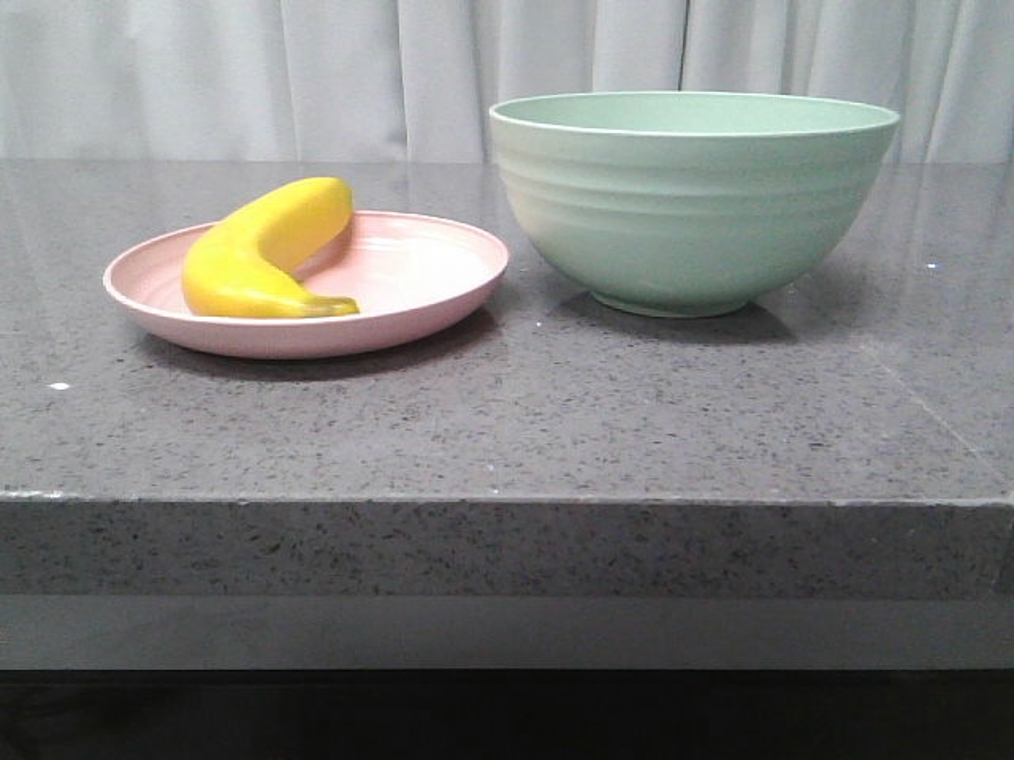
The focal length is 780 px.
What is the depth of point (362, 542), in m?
0.258
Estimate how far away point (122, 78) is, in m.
0.811
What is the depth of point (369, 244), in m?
0.489
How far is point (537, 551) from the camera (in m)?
0.259
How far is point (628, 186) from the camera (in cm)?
32.5
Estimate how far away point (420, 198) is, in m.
0.849
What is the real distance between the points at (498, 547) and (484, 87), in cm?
68.8
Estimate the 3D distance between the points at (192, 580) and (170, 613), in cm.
4.0
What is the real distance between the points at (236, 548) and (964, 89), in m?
0.856
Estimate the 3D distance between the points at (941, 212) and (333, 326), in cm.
77.9
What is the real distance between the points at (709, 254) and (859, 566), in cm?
14.2
